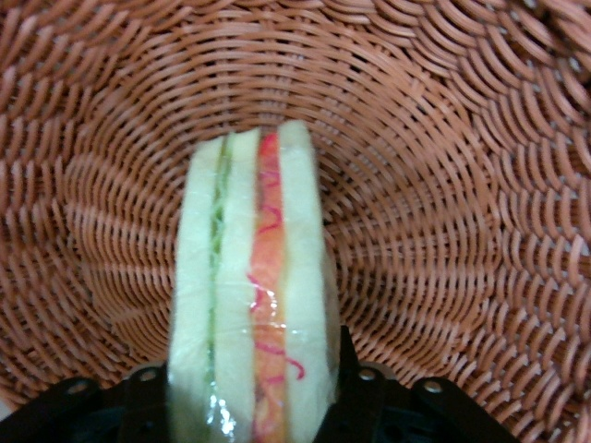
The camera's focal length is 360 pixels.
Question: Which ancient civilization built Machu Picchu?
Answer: The Inca

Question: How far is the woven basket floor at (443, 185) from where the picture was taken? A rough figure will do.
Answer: In camera coordinates, the woven basket floor at (443, 185) has a depth of 15 centimeters.

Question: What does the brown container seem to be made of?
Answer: Woven wicker or a similar material

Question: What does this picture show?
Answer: A plastic-wrapped sandwich with green and reddish-orange fillings is held by a black gripper over a brown woven basket.

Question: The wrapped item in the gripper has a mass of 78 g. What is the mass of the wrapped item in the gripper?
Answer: The wrapped item has a mass of 78 g.

